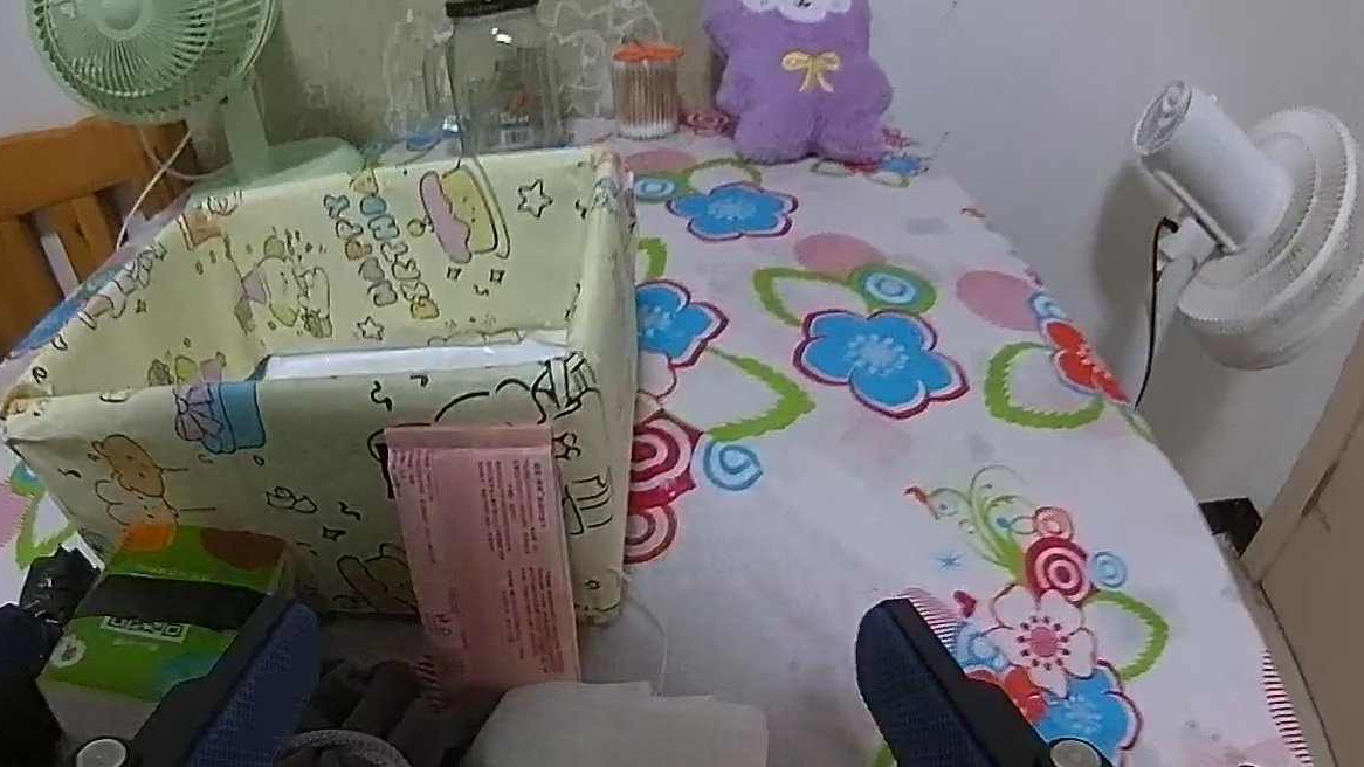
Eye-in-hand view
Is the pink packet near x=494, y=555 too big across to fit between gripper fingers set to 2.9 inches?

No.

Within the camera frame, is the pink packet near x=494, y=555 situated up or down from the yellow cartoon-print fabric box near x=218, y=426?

Down.

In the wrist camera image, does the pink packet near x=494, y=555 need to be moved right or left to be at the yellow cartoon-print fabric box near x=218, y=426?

Left.

